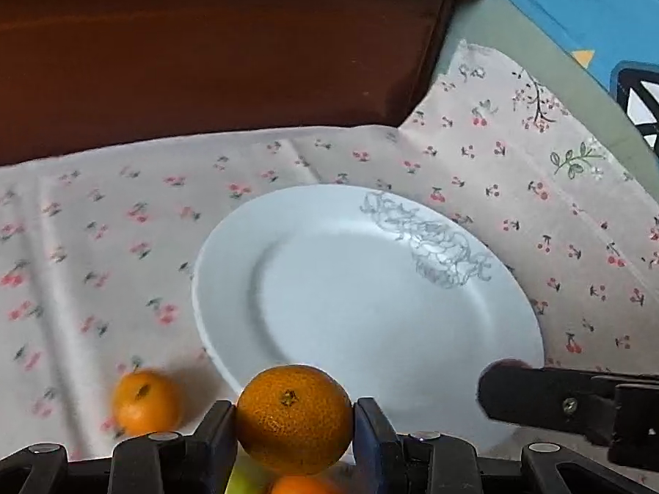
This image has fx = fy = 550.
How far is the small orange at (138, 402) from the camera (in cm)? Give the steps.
Real span ≈ 3.1 cm
Edges: (111, 402), (182, 402)
Apparent span = 182 − 111 = 71 px
Distance from the camera = focal length × real span ÷ apparent span = 550 × 3.1 ÷ 71 = 24.0 cm
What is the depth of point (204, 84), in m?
0.370
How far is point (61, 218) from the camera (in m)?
0.315
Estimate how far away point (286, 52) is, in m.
0.378
